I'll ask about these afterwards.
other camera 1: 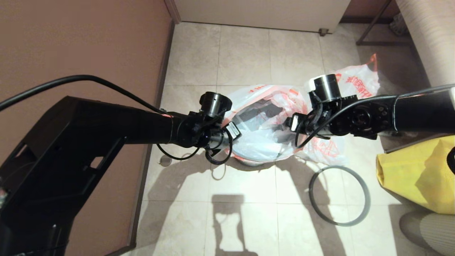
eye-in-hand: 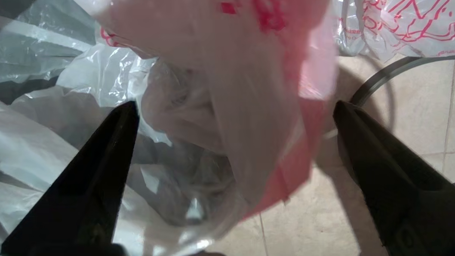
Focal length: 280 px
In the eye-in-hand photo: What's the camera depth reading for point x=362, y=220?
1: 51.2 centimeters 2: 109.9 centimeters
1
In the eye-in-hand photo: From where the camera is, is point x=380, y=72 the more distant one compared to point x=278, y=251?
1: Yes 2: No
2
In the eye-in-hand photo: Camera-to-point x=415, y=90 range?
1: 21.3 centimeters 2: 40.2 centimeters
2
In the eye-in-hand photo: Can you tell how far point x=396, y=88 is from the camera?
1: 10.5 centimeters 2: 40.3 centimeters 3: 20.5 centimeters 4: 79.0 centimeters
2
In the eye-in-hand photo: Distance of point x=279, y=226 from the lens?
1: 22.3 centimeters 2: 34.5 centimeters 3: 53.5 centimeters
3
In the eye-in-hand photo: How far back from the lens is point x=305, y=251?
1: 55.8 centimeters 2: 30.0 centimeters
1
